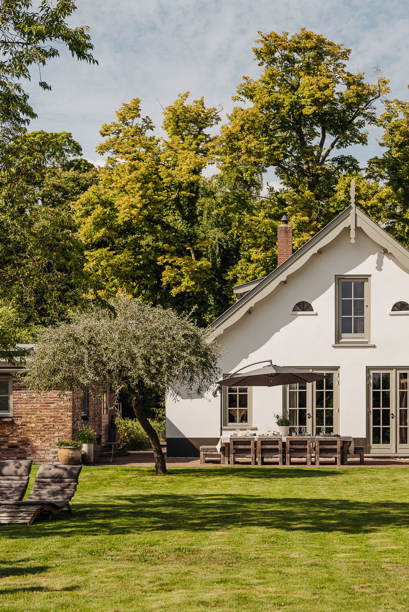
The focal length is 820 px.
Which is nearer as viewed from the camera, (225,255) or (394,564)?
(394,564)

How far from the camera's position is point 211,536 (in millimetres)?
11298

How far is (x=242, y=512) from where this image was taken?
13.6m

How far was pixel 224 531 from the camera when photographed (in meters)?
11.7

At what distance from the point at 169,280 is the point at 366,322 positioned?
1157cm

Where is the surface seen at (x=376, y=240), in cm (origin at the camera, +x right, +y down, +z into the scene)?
(512, -196, 2424)

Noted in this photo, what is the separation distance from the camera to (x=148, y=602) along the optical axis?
25.8ft

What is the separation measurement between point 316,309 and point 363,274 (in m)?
1.76

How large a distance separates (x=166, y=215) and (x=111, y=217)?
9.05 feet

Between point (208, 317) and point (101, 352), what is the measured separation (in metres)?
17.5

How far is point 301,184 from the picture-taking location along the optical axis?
34.0 meters

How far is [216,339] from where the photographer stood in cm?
2419

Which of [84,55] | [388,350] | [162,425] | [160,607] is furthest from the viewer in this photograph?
[162,425]

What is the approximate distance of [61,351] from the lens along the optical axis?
17372 millimetres

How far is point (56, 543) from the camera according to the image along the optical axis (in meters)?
10.9

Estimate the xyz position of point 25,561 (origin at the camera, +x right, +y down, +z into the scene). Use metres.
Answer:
(-2.13, 3.04, 9.74)

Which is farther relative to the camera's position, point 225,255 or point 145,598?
point 225,255

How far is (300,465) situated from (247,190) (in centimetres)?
1629

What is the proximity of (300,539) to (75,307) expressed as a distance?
570 centimetres

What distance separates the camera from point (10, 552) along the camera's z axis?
10.3 meters

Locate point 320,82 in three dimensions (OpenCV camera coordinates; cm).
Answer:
(471, -907, 3308)

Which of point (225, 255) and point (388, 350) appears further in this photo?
point (225, 255)

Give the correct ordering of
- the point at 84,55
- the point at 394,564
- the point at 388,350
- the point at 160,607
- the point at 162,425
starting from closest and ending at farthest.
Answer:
1. the point at 160,607
2. the point at 394,564
3. the point at 84,55
4. the point at 388,350
5. the point at 162,425
